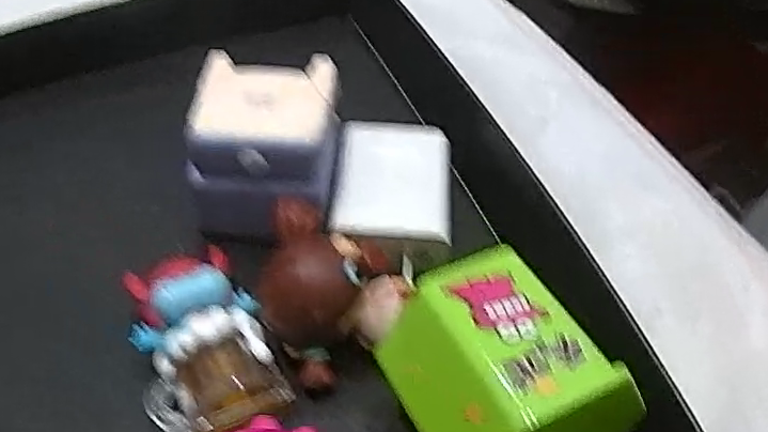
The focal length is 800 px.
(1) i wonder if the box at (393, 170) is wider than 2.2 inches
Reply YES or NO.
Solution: NO.
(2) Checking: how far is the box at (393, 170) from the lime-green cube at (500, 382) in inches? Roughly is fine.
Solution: 4 inches.
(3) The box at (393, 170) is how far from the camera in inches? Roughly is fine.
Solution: 9 inches.
